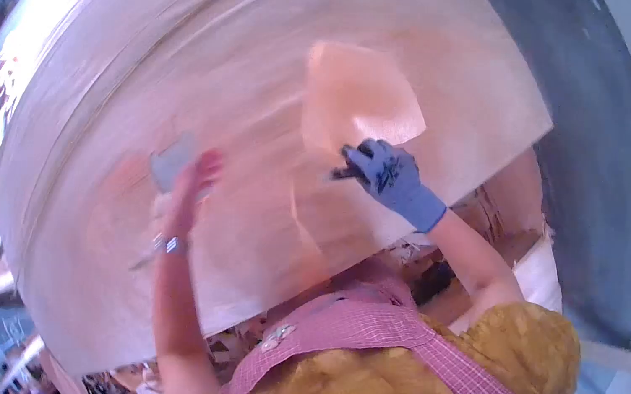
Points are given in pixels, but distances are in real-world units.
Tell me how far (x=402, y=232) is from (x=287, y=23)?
545mm

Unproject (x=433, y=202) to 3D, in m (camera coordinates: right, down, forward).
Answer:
(0.182, 0.010, 0.370)

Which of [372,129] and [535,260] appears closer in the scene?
[372,129]

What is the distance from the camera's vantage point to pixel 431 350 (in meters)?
0.205

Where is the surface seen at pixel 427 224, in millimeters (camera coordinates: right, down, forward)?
(171, 43, 370)

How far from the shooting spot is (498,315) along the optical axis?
0.711ft

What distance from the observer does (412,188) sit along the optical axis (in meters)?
0.378

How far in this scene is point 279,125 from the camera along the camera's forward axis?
0.515m

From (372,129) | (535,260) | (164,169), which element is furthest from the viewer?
(535,260)

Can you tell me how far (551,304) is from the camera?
2.736 feet

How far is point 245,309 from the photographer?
0.586m

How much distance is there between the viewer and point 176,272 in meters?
0.347

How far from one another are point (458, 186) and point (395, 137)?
0.235 m

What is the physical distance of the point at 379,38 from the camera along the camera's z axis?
475 mm

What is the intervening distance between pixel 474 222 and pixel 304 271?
50.46 inches

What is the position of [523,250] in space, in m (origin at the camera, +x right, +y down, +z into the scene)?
(1.162, 0.319, 1.084)

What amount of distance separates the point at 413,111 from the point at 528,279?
1.044m

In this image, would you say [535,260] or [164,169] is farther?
[535,260]

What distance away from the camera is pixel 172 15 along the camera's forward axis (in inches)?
17.33

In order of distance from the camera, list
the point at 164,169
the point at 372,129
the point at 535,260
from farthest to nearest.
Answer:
the point at 535,260 → the point at 164,169 → the point at 372,129

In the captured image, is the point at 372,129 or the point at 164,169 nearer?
the point at 372,129

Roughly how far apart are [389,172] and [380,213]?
0.207 metres

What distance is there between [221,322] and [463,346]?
1.890 feet
